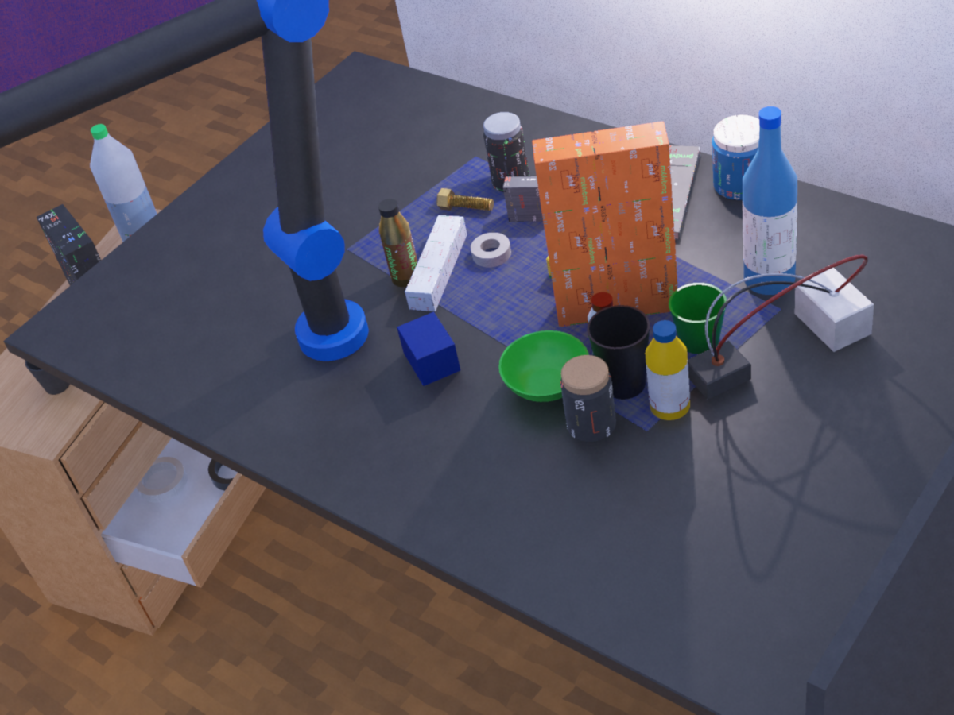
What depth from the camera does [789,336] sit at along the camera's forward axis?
6.396 ft

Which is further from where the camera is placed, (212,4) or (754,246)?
(754,246)

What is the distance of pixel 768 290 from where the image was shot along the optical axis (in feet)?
6.592

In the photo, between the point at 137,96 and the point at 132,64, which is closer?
the point at 132,64

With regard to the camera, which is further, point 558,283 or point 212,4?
point 558,283

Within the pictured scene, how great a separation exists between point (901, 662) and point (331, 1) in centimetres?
357.1

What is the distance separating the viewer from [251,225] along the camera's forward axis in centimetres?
232.2

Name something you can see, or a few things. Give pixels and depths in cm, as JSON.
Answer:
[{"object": "box", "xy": [608, 218], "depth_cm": 188.8}, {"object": "cup", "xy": [625, 359], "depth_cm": 184.0}]

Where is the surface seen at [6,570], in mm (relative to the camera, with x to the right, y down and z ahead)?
(-1072, 485, 3091)

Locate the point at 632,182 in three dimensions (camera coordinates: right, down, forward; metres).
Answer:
(0.211, -0.238, 1.845)

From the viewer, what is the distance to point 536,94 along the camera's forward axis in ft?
8.748

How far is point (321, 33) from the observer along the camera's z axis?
4.534 meters

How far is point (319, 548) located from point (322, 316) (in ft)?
3.611

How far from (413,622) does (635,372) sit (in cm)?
114.8

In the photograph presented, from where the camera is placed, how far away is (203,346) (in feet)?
6.963

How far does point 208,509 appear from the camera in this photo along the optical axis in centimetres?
280.5

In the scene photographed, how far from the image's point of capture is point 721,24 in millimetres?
2276

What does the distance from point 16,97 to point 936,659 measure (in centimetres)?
143.0
